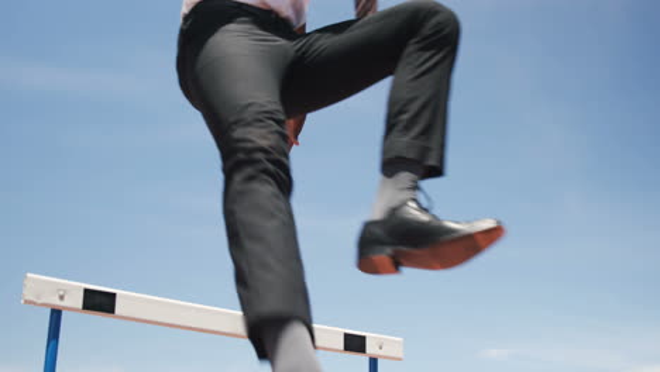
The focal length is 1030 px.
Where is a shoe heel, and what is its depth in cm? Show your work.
Position in the image: (378, 265)
Edge pixels: (358, 264), (398, 267)
Apparent span = sqrt((398 - 358)**2 + (267 - 264)**2) = 40 px
Actual span ~ 7.5 cm
Depth = focal length * actual span / apparent span = 1030 * 7.5 / 40 = 193.1 cm
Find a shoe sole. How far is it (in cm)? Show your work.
Position in the image: (433, 254)
Edge pixels: (360, 269), (502, 234)
Apparent span = sqrt((502 - 360)**2 + (269 - 234)**2) = 146 px
Actual span ~ 27.4 cm
Depth = focal length * actual span / apparent span = 1030 * 27.4 / 146 = 193.3 cm
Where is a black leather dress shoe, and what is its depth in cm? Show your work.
Position in the image: (422, 240)
Edge pixels: (358, 245), (502, 234)
Apparent span = sqrt((502 - 358)**2 + (245 - 234)**2) = 144 px
Actual span ~ 27.0 cm
Depth = focal length * actual span / apparent span = 1030 * 27.0 / 144 = 193.1 cm
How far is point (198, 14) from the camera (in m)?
2.169
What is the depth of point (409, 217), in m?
1.947
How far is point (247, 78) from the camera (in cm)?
199.3
